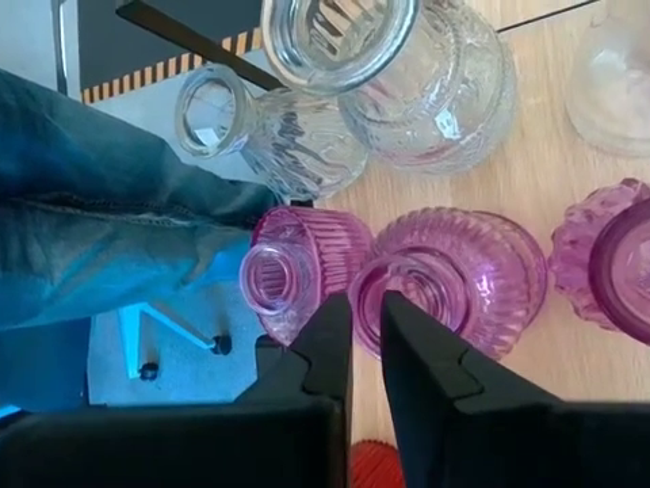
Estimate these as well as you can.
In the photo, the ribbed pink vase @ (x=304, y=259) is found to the left of the gripper.
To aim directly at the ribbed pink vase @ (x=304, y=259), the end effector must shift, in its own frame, down.
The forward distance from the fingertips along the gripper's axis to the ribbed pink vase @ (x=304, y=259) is 8.6 cm.
